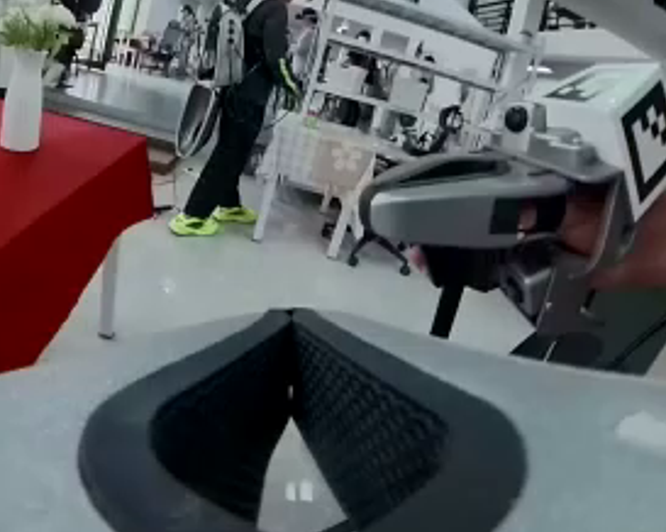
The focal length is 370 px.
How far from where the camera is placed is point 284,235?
101.33 inches

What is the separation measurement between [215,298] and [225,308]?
0.078 metres

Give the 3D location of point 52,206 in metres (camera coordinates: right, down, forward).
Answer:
(-0.496, -0.073, 0.553)

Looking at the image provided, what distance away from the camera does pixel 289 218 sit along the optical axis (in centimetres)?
283.0

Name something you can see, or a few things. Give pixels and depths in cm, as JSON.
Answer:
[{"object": "vase", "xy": [23, 101], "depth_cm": 60.0}]

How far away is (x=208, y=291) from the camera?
72.92 inches

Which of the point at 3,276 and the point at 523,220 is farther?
the point at 3,276

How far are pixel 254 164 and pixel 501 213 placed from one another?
3.459 meters

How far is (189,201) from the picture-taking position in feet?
7.305

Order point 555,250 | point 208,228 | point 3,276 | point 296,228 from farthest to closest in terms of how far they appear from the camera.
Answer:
1. point 296,228
2. point 208,228
3. point 3,276
4. point 555,250

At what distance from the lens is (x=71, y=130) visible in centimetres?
87.9

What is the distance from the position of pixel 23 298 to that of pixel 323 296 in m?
1.691

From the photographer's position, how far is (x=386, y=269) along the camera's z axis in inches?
101.80

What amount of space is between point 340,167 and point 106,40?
4380mm

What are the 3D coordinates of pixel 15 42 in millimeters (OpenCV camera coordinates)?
(-684, -420, 517)

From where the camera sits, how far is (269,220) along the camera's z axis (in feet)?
8.856

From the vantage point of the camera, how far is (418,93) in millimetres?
2889

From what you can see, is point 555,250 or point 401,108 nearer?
point 555,250
